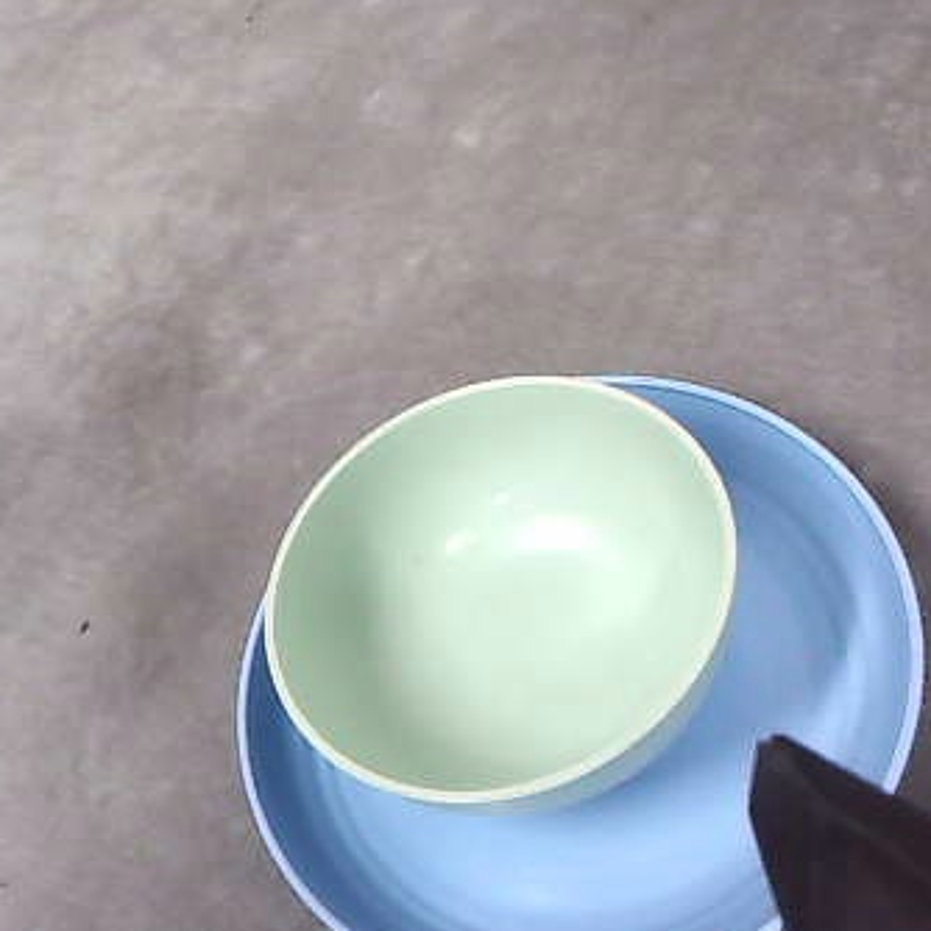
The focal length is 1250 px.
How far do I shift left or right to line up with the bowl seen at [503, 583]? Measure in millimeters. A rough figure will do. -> 69 millimeters to the right.
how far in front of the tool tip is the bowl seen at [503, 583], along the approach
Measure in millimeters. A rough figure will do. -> 265 millimeters.
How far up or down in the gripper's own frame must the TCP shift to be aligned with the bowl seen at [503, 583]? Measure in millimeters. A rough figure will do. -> 108 millimeters down.
